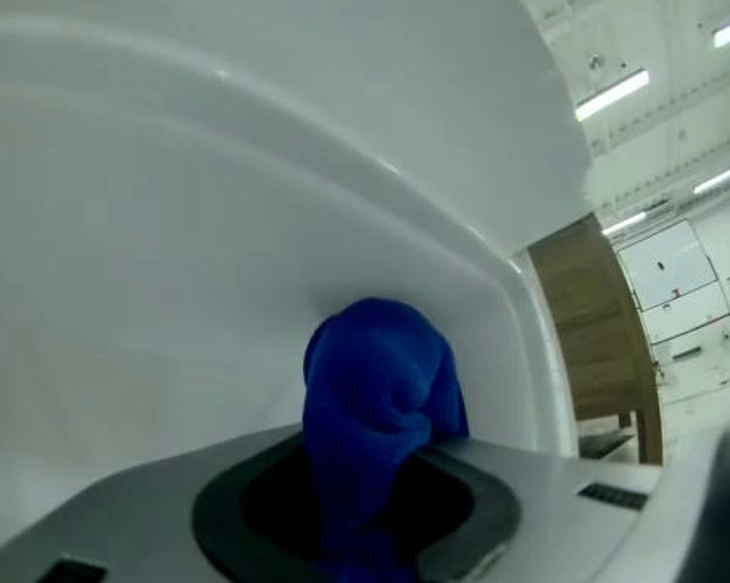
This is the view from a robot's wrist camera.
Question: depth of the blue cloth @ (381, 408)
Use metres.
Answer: 0.078 metres

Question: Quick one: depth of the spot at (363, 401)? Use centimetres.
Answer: 7.7 centimetres

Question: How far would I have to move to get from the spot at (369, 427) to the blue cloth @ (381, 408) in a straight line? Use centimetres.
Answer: 0.8 centimetres

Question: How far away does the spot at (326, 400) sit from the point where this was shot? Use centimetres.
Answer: 7.6 centimetres

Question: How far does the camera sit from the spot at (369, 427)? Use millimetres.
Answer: 76 millimetres

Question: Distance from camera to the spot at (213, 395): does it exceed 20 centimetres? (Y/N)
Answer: N

